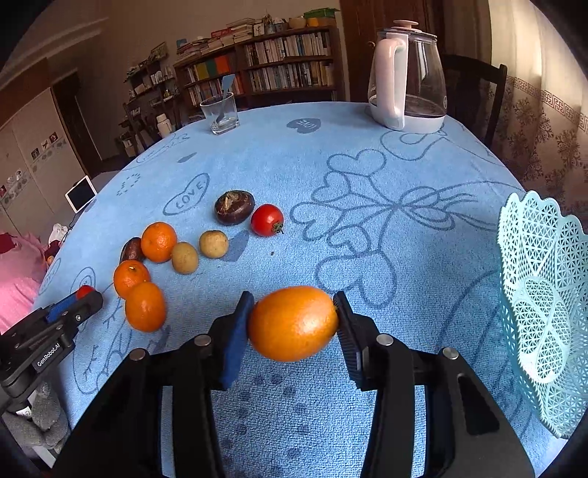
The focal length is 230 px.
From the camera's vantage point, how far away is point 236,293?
0.17 metres

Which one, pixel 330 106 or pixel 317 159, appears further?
pixel 330 106

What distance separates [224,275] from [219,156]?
22.6 cm

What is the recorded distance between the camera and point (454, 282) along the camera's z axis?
14.0 centimetres

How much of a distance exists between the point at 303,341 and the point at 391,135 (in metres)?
0.33

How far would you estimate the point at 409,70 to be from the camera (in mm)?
249

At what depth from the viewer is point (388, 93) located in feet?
0.81

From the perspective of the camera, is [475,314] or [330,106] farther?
[330,106]

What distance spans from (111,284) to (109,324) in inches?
2.09

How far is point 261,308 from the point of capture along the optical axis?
10.1cm

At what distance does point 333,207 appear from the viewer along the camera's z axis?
213 mm

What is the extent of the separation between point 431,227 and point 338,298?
0.433ft

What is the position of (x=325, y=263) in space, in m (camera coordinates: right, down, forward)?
(0.026, 0.017, 0.174)

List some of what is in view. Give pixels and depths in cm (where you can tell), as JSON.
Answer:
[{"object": "basket", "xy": [540, 305]}, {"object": "orange", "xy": [292, 323], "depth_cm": 9.3}]

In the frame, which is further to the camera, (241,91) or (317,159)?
(241,91)

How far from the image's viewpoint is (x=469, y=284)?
0.14 meters

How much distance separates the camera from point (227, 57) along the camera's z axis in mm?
1497

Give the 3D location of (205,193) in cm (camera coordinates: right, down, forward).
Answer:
(-10.9, -6.0, 26.8)
